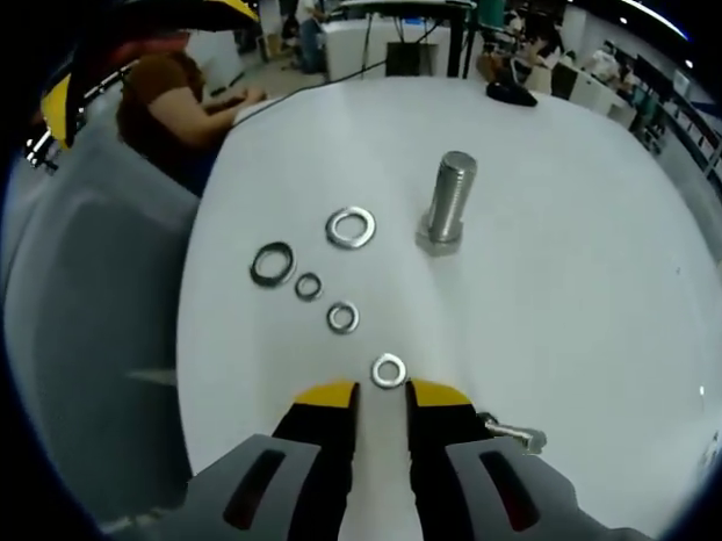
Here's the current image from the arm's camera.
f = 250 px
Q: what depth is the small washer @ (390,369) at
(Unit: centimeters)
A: 12.6
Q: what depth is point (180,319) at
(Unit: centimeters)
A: 15.1
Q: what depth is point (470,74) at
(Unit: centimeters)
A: 136.3
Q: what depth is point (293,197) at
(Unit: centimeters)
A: 19.7
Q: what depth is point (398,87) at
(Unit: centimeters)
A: 31.0
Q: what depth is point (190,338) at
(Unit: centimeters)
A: 14.3
